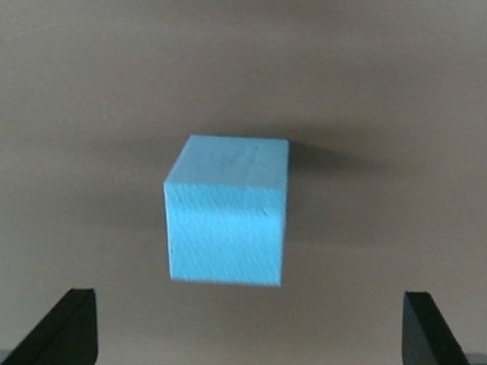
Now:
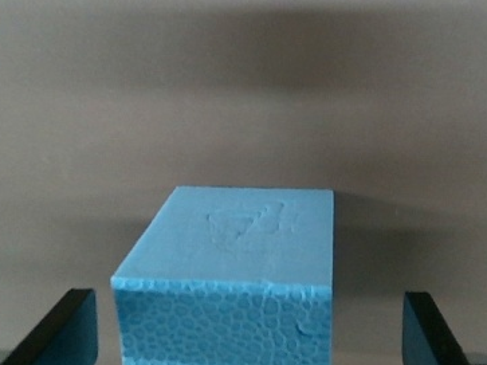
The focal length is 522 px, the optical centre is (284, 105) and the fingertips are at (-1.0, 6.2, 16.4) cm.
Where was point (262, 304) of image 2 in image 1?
[245, 198]
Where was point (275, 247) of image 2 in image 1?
[252, 170]
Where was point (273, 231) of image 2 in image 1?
[251, 162]
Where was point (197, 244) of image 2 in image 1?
[208, 168]
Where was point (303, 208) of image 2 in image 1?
[269, 150]
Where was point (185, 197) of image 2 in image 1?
[198, 142]
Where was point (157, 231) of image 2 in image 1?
[184, 161]
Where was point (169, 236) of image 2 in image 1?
[191, 164]
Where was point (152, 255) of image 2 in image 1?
[183, 173]
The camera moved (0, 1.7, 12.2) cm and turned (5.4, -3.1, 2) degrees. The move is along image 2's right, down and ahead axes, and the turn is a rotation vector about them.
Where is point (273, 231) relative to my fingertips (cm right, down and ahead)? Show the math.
Same point in image 1: (251, 162)
Lens distortion: small, but the parallax is too slight for a reliable depth
Depth ≈ 16.0 cm
Right of the camera = (x - centre x) × depth / focal length = (273 - 284) × 16.0 / 522 = -0.3 cm
Down from the camera = (y - centre y) × depth / focal length = (231 - 105) × 16.0 / 522 = 3.9 cm
From the fingertips = (right, down, depth) - fingertips = (-0.3, 3.9, 16.0) - (-1.0, 6.2, 16.4) = (0.7, -2.3, -0.4) cm
Is that point where the fingertips would close? no
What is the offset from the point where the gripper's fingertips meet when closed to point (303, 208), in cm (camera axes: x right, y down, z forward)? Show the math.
Same point in image 1: (269, 150)
Lens distortion: small
Corrected for the turn = (269, 150) rotated by (-5.4, 3.1, -2) degrees = (300, 200)
Disparity in y = 200 - 208 = -8 px, too small to triangulate
Depth ≈ 17.6 cm
Right of the camera = (x - centre x) × depth / focal length = (303 - 284) × 17.6 / 522 = 0.6 cm
Down from the camera = (y - centre y) × depth / focal length = (208 - 105) × 17.6 / 522 = 3.5 cm
From the fingertips = (right, down, depth) - fingertips = (0.6, 3.5, 17.6) - (-1.0, 6.2, 16.4) = (1.6, -2.7, 1.2) cm
Is that point where the fingertips would close? no
